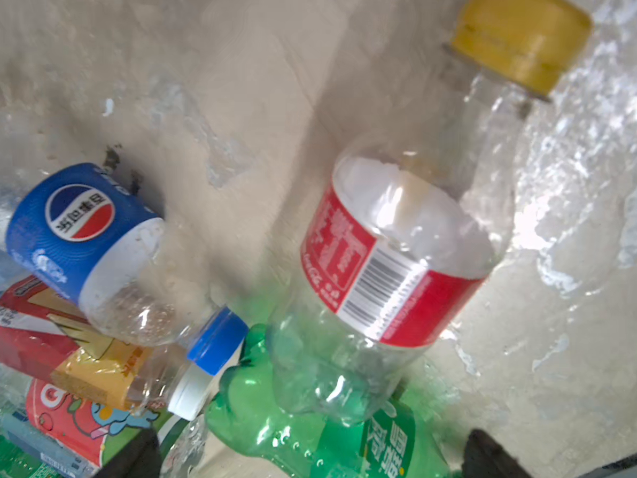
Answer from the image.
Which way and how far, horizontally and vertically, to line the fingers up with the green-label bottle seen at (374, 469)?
Just 3.0 centimeters right and 7.8 centimeters down.

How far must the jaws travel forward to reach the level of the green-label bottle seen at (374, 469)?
Roughly 4.6 centimeters ahead of the tips.

